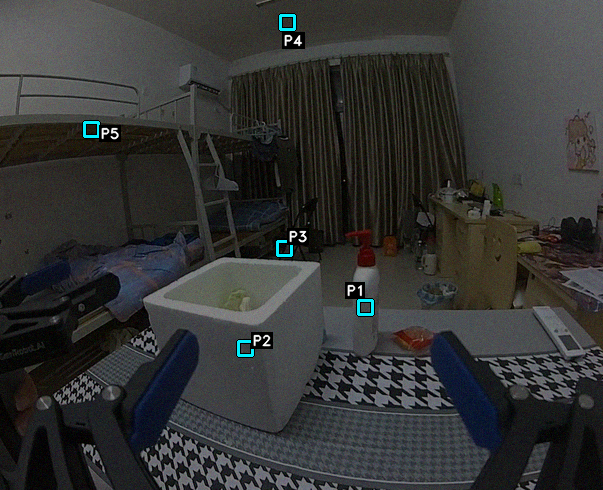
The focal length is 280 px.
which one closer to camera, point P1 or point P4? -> Point P1.
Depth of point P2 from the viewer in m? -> 0.25 m.
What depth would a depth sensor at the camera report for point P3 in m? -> 3.64 m.
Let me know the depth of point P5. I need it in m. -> 1.26 m.
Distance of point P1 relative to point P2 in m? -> 0.21 m.
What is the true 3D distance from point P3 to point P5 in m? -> 2.72 m.
